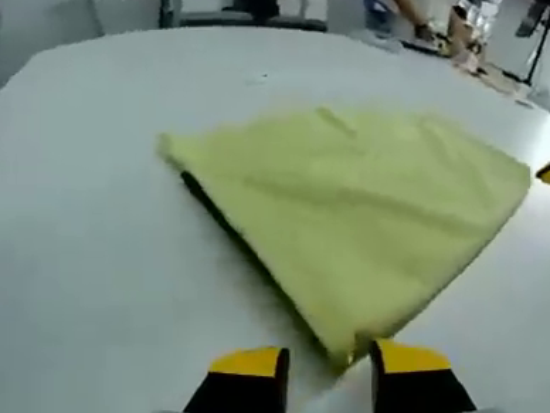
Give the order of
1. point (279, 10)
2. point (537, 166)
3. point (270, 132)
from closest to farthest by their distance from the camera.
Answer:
point (270, 132), point (537, 166), point (279, 10)

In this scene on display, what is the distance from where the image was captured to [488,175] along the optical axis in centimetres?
27.3

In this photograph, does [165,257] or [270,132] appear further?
[270,132]

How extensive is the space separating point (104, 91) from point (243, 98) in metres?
0.197

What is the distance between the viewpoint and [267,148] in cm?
24.5

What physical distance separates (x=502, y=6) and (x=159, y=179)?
592.9 centimetres

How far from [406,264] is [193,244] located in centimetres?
12.4

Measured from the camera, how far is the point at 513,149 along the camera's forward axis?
39.0cm

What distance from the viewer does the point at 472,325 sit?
135 millimetres

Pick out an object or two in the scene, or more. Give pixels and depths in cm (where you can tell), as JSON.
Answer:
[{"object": "white table", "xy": [57, 254]}, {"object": "yellow garment", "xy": [348, 200], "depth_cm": 20.1}, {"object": "blue template", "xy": [217, 216], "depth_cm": 18.6}]

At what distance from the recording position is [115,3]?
5.539ft

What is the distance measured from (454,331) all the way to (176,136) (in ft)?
0.837

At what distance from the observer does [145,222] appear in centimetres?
17.5

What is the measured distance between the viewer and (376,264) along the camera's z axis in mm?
161

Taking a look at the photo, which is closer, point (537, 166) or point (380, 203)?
point (380, 203)

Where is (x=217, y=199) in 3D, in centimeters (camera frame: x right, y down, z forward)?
(-3.6, -0.4, 18.6)

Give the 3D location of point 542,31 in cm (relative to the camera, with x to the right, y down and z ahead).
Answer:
(182.2, -130.9, 122.8)

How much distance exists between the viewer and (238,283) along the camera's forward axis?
0.150 meters
